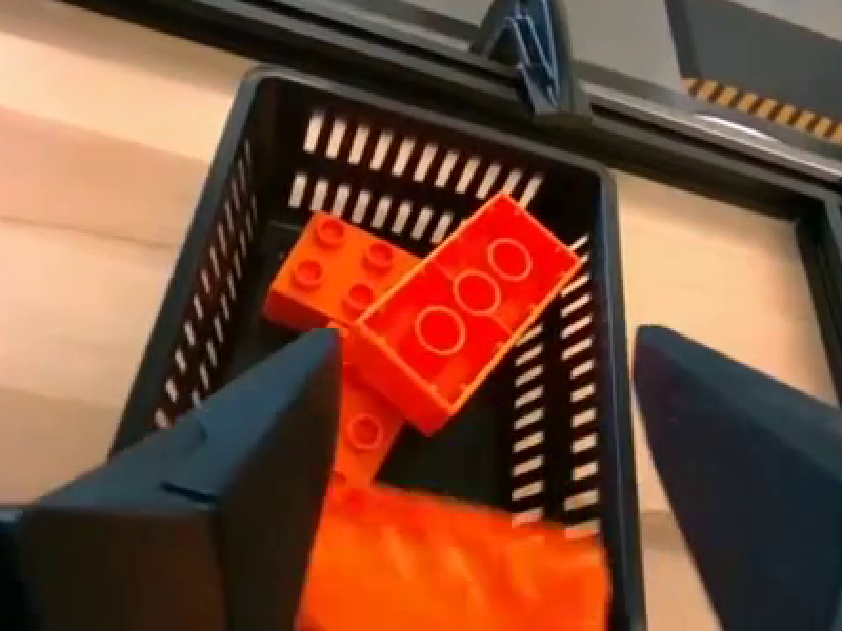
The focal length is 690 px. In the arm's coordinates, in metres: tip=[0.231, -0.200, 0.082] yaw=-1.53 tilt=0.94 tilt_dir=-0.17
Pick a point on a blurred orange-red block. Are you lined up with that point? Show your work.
Blurred orange-red block: pixel (411, 568)
Going straight down, the gripper lands at: (390, 483)
Offset right in the picture ~ 0.000 m
Offset up in the picture ~ -0.024 m
Picture right, in the arm's axes = (cos(yaw), sin(yaw)) = (cos(-1.53), sin(-1.53)) = (0.041, -0.999)
Picture up, in the arm's axes = (-sin(yaw), cos(yaw)) = (0.999, 0.041)
Move = offset right * picture right + offset up * picture up = 0.000 * (0.041, -0.999) + (-0.024) * (0.999, 0.041) = (-0.024, -0.001) m
Target = tip + move = (0.231, -0.200) + (-0.024, -0.001) = (0.207, -0.201) m
Length of the move = sqrt((-0.024)**2 + (-0.001)**2) = 0.024 m
Lined up (within 0.02 m)? 0.024 >= 0.02, so no
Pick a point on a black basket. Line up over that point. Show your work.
Black basket: pixel (245, 234)
Going straight down, the gripper lands at: (390, 483)
Offset right in the picture ~ -0.047 m
Offset up in the picture ~ 0.069 m
Picture right, in the arm's axes = (cos(yaw), sin(yaw)) = (cos(-1.53), sin(-1.53)) = (0.041, -0.999)
Picture up, in the arm's axes = (-sin(yaw), cos(yaw)) = (0.999, 0.041)
Move = offset right * picture right + offset up * picture up = -0.047 * (0.041, -0.999) + 0.069 * (0.999, 0.041) = (0.067, 0.050) m
Target = tip + move = (0.231, -0.200) + (0.067, 0.050) = (0.298, -0.150) m
Length of the move = sqrt(0.067**2 + 0.050**2) = 0.084 m
Lined up already (within 0.02 m)? 0.084 >= 0.02, so no
